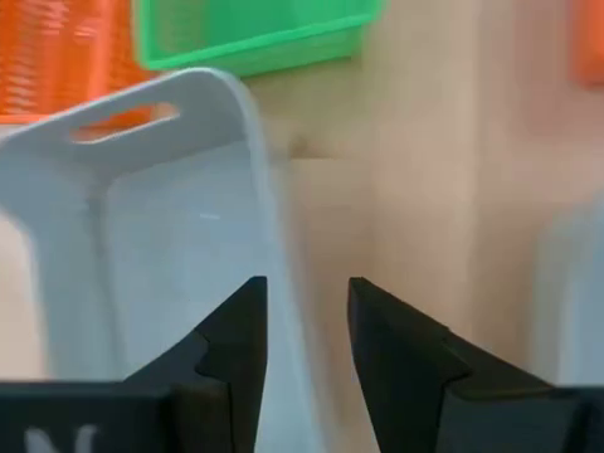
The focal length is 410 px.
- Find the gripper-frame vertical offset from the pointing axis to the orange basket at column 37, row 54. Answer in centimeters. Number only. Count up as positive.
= 7
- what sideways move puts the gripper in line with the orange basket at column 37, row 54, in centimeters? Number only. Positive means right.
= -16
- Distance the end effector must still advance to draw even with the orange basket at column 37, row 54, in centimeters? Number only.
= 19
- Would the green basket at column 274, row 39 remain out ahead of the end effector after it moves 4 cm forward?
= Yes
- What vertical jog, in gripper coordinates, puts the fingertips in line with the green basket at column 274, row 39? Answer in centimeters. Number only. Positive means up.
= 7
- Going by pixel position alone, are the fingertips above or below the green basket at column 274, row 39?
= Below
